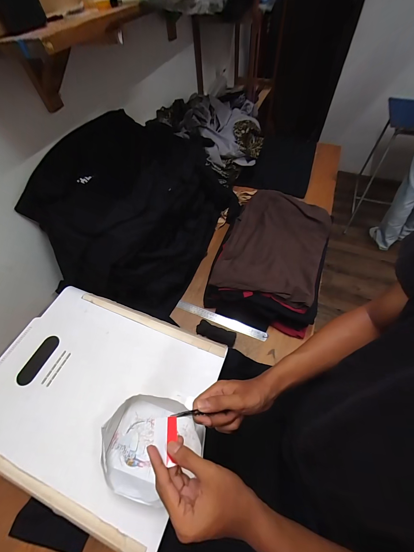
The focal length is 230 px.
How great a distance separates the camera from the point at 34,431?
0.487m

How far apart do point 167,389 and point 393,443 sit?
40.3 centimetres

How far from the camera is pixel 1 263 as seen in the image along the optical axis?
0.727 m

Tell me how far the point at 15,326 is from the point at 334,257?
6.550ft

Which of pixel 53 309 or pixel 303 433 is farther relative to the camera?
pixel 53 309

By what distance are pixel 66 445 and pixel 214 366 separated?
0.343m

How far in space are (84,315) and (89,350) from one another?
0.101 m

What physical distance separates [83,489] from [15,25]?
0.869 m

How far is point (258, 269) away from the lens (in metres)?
0.776

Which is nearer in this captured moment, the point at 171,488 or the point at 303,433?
the point at 171,488

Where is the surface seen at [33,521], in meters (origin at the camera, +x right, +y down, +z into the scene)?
(-0.401, 0.567, 0.529)

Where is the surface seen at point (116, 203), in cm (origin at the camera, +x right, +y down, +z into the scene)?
(-26.8, -21.4, 69.4)

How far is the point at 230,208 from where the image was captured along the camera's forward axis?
3.508ft

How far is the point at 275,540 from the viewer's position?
0.853 feet

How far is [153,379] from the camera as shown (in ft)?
1.763

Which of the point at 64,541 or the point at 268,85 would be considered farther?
the point at 268,85

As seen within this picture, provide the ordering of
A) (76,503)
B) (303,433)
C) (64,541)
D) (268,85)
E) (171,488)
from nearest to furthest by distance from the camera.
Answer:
(171,488)
(303,433)
(76,503)
(64,541)
(268,85)

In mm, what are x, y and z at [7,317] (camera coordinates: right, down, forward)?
(-650, 135, 757)

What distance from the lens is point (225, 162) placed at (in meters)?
1.072

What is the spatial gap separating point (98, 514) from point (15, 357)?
1.285ft

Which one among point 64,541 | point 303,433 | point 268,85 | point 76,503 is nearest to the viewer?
point 303,433

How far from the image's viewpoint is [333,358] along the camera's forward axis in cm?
39.9

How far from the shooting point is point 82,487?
0.434 meters
